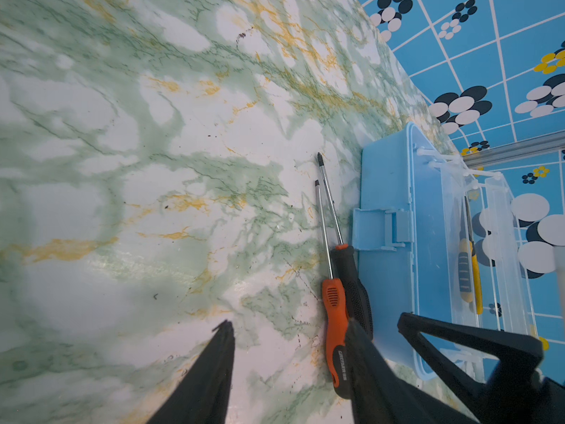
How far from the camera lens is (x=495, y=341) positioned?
151 millimetres

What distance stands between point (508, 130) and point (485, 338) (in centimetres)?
76.6

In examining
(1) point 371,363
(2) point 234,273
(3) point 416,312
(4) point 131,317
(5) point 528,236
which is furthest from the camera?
(5) point 528,236

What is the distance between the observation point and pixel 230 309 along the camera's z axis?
0.188 meters

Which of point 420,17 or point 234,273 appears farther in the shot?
point 420,17

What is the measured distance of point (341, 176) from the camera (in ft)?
0.983

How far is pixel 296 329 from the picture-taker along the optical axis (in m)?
0.227

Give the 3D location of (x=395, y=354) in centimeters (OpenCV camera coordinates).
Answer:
(11.3, 13.1, 24.1)

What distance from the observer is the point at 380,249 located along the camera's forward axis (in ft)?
0.871

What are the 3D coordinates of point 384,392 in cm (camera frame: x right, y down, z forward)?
(2.7, 4.3, 6.4)

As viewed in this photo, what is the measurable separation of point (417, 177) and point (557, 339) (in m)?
0.554

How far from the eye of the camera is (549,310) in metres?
0.575

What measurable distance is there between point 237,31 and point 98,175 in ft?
0.563

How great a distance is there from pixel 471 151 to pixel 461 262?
2.063 ft

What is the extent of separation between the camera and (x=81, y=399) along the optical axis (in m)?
0.131

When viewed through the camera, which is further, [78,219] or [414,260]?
[414,260]

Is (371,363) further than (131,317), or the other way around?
(131,317)

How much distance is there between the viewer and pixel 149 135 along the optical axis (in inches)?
6.38

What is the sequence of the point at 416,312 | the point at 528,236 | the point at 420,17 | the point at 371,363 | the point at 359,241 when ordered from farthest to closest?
the point at 528,236 > the point at 420,17 > the point at 359,241 > the point at 416,312 > the point at 371,363

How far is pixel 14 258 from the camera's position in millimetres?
120

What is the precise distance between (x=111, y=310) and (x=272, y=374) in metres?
0.131

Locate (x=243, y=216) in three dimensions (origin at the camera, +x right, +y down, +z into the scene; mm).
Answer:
(-32, 2, 203)

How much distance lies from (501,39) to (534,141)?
37.4cm
